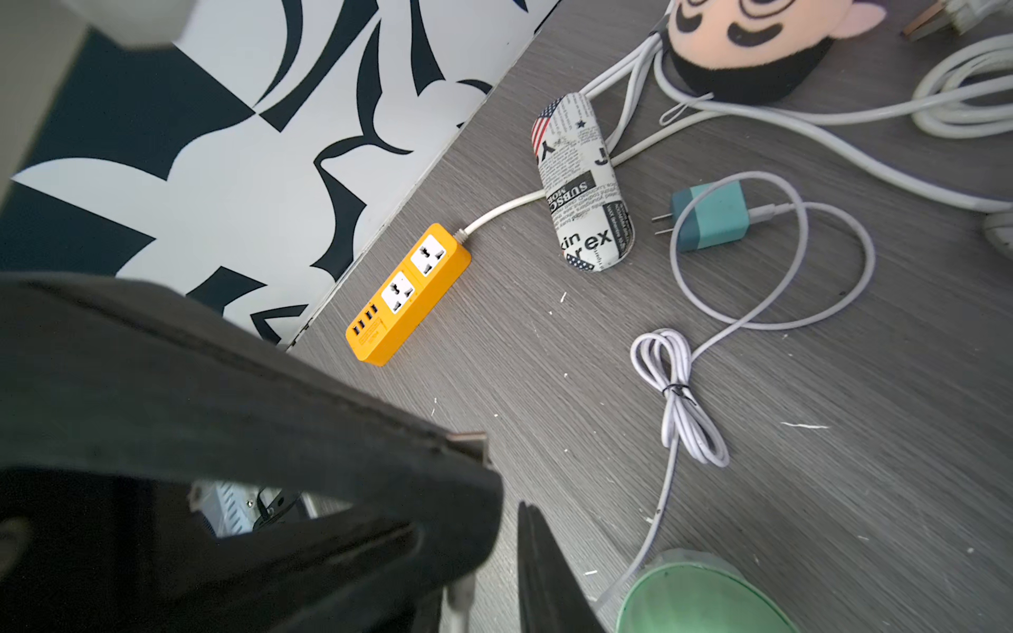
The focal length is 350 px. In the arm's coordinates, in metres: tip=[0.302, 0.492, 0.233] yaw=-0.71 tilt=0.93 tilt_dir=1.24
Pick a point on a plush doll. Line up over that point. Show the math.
Plush doll: pixel (747, 47)
Going straight down, the gripper lands at: (613, 487)
Error right in the picture ≈ 0.133 m
Error up in the picture ≈ 0.266 m
Picture right, in the arm's axes = (cos(yaw), sin(yaw)) = (cos(-0.71), sin(-0.71)) = (0.758, -0.652)
Picture up, in the arm's axes = (-sin(yaw), cos(yaw)) = (0.652, 0.758)
Move = error right × picture right + error up × picture up = 0.133 × (0.758, -0.652) + 0.266 × (0.652, 0.758) = (0.274, 0.115) m
Target = tip + move = (0.302, 0.492) + (0.274, 0.115) = (0.576, 0.607) m
Length of the move = √(0.274² + 0.115²) = 0.297 m
Lined up already (within 0.02 m)? 0.297 ≥ 0.02, so no
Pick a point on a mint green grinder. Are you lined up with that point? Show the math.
Mint green grinder: pixel (691, 594)
Going straight down, the gripper lands at: (613, 487)
Error right in the picture ≈ 0.045 m
Error up in the picture ≈ -0.038 m
Picture right, in the arm's axes = (cos(yaw), sin(yaw)) = (cos(-0.71), sin(-0.71)) = (0.758, -0.652)
Picture up, in the arm's axes = (-sin(yaw), cos(yaw)) = (0.652, 0.758)
Move = error right × picture right + error up × picture up = 0.045 × (0.758, -0.652) + (-0.038) × (0.652, 0.758) = (0.009, -0.058) m
Target = tip + move = (0.302, 0.492) + (0.009, -0.058) = (0.311, 0.434) m
Length of the move = √(0.009² + (-0.058)²) = 0.059 m
Lined up (within 0.02 m)? 0.059 ≥ 0.02, so no
